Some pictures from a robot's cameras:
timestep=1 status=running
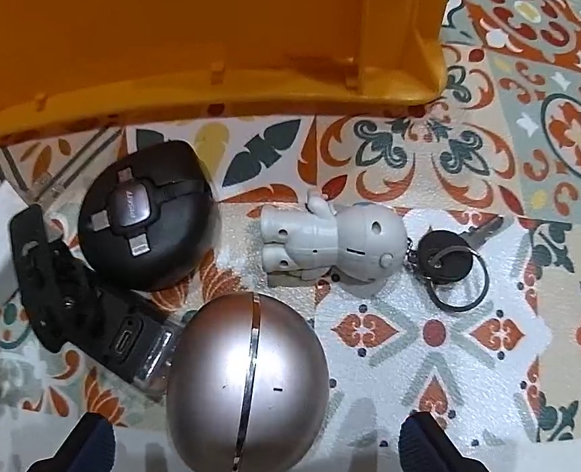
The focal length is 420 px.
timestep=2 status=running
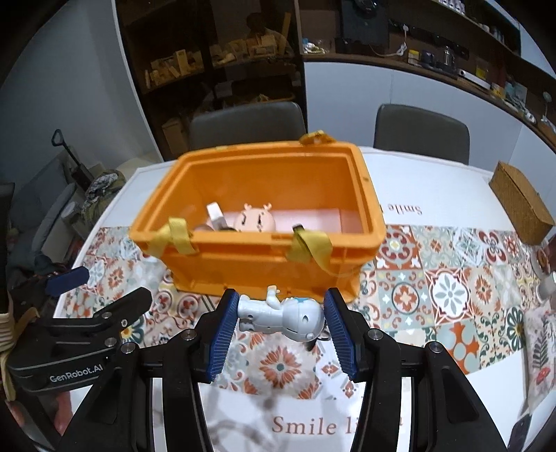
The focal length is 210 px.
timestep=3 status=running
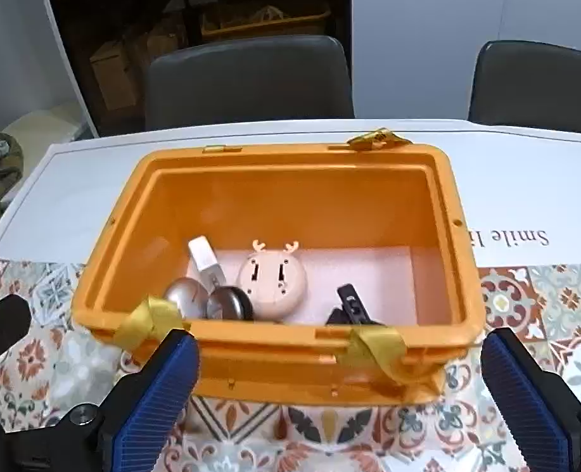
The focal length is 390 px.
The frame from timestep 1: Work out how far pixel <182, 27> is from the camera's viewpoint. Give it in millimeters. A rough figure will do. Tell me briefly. The distance between the lens and pixel <182, 27> is 149 millimeters.
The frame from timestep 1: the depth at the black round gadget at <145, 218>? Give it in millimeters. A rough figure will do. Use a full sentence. From where the picture was taken, the black round gadget at <145, 218> is about 140 millimeters away.
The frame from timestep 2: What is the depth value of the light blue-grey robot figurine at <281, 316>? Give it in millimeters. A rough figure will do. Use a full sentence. The estimated depth of the light blue-grey robot figurine at <281, 316> from the camera is 114 millimeters.
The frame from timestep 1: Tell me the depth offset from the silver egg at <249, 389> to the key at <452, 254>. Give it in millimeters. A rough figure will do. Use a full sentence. The key at <452, 254> is more remote from the camera than the silver egg at <249, 389> by 34 millimeters.
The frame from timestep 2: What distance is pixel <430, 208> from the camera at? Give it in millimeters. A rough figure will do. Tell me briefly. The depth of pixel <430, 208> is 387 millimeters.
